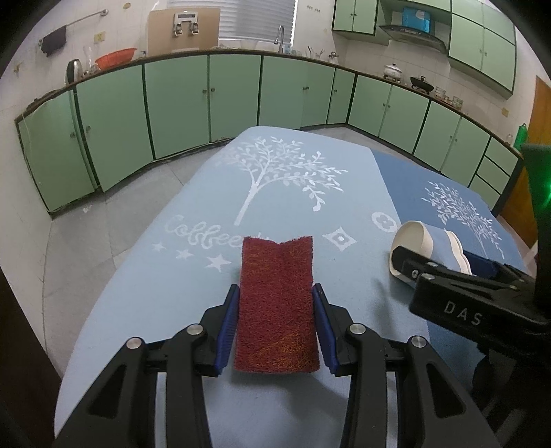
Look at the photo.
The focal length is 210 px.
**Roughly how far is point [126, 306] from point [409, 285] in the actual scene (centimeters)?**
Approximately 23.0 cm.

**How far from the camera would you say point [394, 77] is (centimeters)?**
Around 164.0 cm.

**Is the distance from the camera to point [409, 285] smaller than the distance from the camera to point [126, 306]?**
No.

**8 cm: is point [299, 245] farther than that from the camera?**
Yes.

